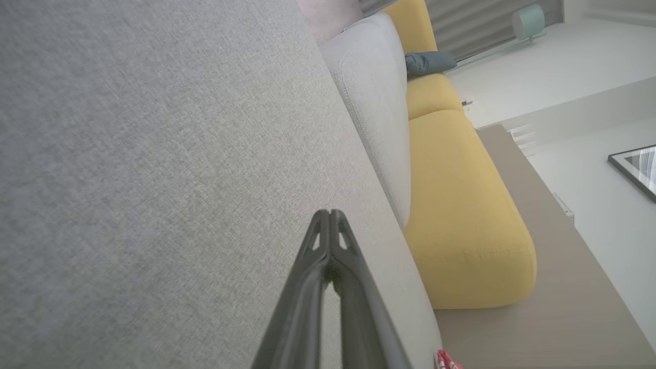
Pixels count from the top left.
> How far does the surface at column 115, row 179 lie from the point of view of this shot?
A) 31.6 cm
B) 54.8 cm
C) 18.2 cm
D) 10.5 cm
D)
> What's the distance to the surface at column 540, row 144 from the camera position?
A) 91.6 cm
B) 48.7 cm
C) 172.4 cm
C)
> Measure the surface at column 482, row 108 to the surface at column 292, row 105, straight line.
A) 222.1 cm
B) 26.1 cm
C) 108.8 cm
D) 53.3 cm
A)
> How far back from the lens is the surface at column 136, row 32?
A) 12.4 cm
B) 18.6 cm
A)
